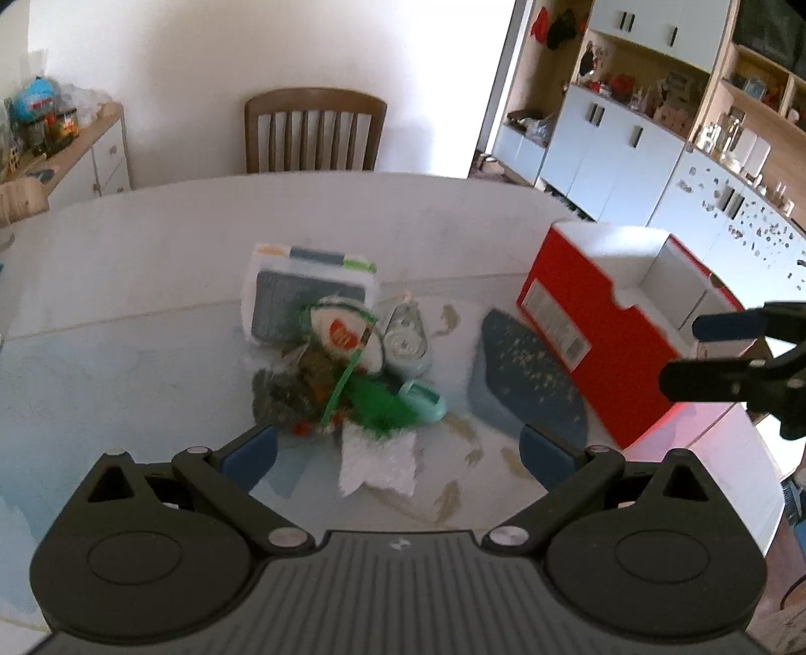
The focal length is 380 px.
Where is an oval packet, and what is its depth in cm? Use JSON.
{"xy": [348, 335], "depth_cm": 25.7}
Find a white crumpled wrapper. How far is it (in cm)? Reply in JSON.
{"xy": [378, 464], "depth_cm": 24.1}
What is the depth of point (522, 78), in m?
2.500
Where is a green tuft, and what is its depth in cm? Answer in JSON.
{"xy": [378, 406], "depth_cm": 24.5}
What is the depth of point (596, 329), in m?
0.313
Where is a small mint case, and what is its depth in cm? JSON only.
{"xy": [428, 403], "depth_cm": 27.8}
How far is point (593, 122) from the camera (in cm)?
196.6
